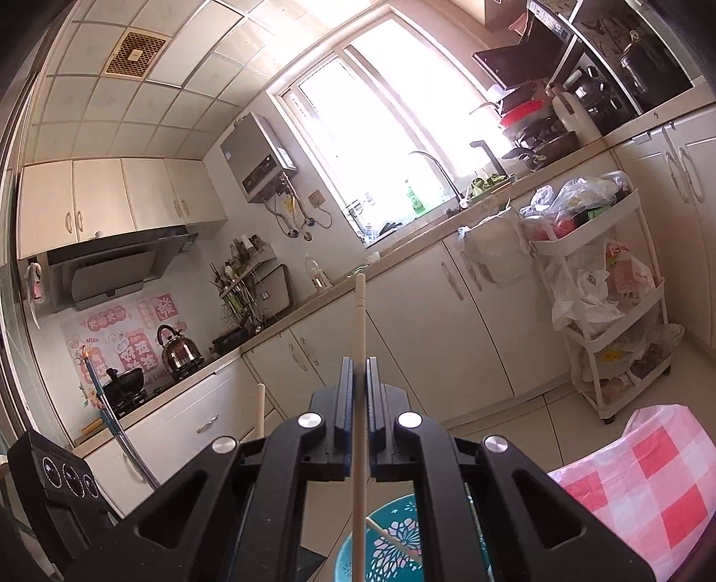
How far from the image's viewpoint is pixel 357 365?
12.2cm

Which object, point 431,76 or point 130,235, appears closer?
point 130,235

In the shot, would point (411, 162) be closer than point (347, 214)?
Yes

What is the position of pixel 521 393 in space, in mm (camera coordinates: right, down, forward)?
(630, 365, 894)

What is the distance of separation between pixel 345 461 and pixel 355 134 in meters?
1.752

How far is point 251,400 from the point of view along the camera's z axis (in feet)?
4.123

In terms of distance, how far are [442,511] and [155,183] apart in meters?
2.078

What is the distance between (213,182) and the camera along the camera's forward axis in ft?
5.934

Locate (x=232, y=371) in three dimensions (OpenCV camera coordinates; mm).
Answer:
(-639, 360, 1243)

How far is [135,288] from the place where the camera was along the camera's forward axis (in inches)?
53.51

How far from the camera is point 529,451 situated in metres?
0.685

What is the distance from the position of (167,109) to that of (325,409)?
1.979 meters

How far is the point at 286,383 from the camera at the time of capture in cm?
128.7

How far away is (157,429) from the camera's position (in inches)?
30.88

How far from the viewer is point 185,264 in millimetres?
1812

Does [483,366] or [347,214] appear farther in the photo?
[347,214]

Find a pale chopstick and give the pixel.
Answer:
(359, 314)

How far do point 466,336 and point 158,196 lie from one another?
1918 mm
